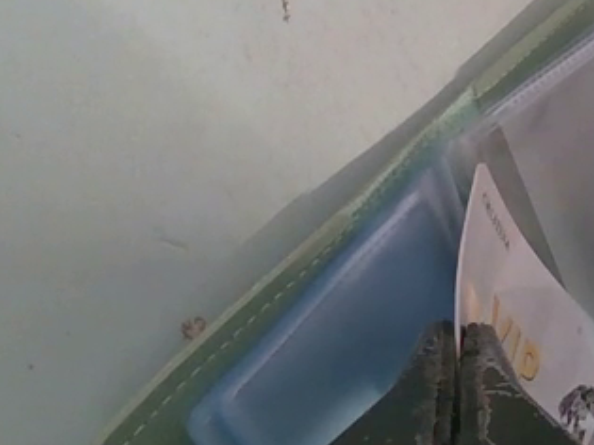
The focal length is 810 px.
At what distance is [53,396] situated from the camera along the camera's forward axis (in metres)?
0.125

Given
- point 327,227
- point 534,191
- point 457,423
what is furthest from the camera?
point 534,191

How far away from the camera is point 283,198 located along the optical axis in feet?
0.477

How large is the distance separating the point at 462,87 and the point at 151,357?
0.084 metres

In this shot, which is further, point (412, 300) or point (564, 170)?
point (564, 170)

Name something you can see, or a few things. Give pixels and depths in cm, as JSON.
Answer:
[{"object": "silvery credit card", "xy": [523, 325], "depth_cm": 16.9}]

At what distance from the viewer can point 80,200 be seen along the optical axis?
4.96 inches

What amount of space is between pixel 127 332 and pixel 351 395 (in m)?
0.042

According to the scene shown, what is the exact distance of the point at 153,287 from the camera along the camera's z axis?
5.22 inches

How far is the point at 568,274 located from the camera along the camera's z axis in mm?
178

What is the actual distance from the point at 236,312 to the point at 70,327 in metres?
0.026

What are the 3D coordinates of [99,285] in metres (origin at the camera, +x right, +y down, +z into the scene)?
(-0.028, 0.009, 0.128)

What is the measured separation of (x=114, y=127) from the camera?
128mm

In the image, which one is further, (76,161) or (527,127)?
(527,127)

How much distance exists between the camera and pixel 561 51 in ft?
0.584

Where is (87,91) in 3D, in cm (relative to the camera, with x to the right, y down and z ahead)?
(-2.9, -1.9, 12.6)

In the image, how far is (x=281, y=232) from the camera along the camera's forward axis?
14.5 centimetres

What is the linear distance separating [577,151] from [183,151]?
90 millimetres
